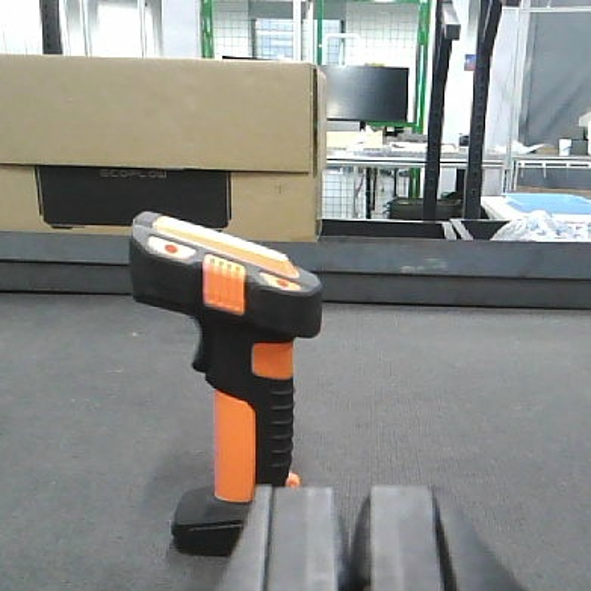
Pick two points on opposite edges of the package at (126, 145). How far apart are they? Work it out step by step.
Physical span ≈ 22.3 cm
Opposite edges: (123, 233), (130, 60)
Span in the image = √((130 − 123)² + (233 − 60)²) = 173 px
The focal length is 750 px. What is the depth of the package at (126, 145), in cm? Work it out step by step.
Distance from the camera = focal length × physical span ÷ span in the image = 750 × 22.3 ÷ 173 = 96.7 cm
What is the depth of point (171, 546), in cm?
43.1
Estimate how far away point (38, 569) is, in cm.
41.0
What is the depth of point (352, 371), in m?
0.732
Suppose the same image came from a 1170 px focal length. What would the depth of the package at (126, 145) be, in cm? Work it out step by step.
Distance from the camera = focal length × physical span ÷ span in the image = 1170 × 22.3 ÷ 173 = 150.8 cm
